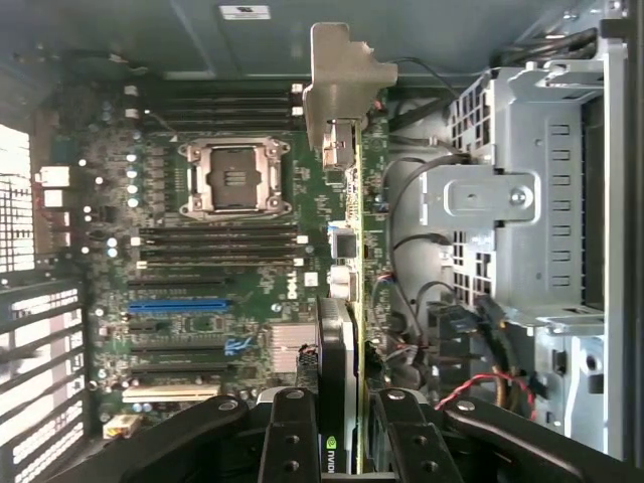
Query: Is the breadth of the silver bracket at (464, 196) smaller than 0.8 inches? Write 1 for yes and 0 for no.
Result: 0
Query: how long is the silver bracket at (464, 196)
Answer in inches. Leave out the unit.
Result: 3.3
